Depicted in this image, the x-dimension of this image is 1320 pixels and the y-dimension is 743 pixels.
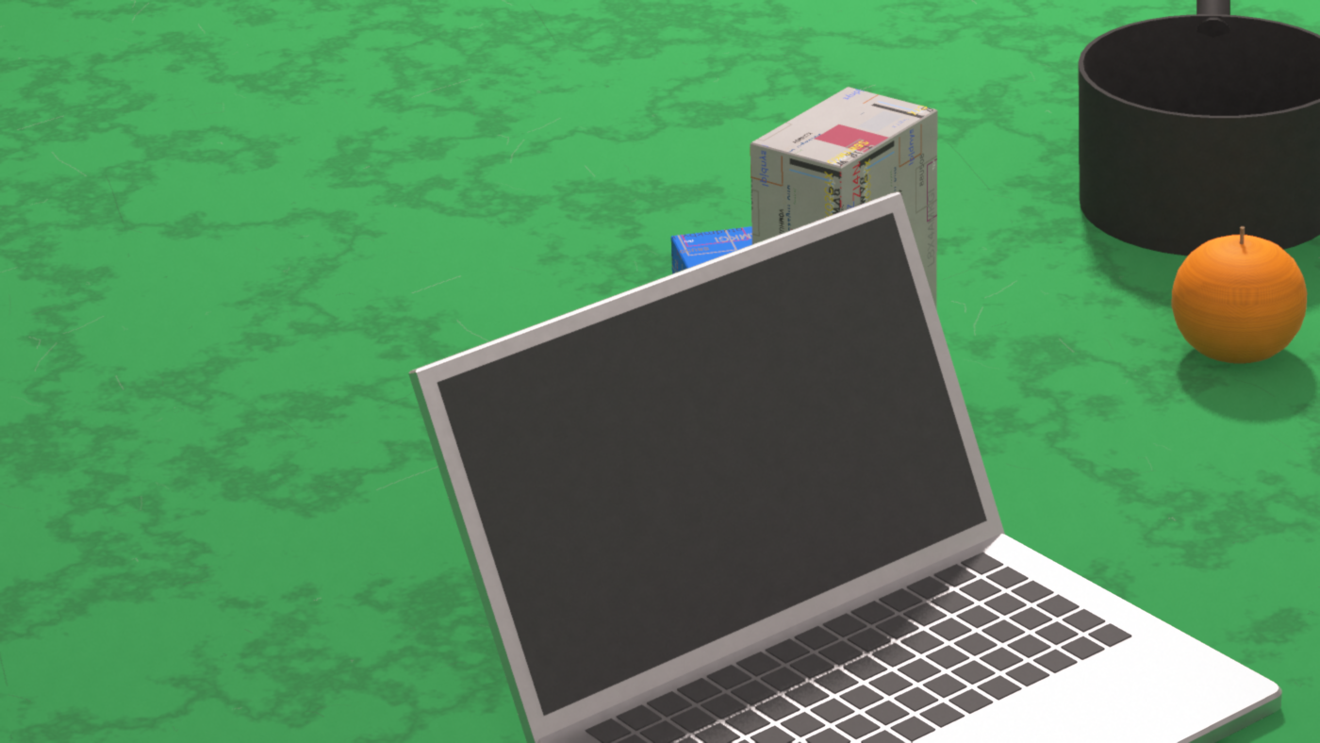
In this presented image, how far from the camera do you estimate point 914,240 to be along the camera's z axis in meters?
1.93

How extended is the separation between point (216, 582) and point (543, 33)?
783 millimetres

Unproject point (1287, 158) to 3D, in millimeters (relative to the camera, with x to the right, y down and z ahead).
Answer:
(385, -130, 2241)

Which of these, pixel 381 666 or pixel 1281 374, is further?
pixel 1281 374

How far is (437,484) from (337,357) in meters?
0.17

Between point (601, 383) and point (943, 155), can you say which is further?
point (943, 155)

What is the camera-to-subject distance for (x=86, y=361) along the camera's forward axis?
2.19 meters

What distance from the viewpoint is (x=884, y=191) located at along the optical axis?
2033 millimetres

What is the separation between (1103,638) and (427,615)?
1.154 feet

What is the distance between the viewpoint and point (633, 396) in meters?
1.82

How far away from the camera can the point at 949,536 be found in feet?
6.32

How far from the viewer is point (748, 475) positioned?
1859 millimetres

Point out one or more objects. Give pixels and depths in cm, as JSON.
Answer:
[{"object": "pot", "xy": [1201, 158], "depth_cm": 223.4}]

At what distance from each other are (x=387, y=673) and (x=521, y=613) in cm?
11.3

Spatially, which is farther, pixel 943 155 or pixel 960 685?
pixel 943 155

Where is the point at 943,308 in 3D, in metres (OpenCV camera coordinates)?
(0.172, -0.038, 2.213)

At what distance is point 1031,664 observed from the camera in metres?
1.82

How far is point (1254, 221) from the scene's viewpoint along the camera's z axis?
2.25 metres
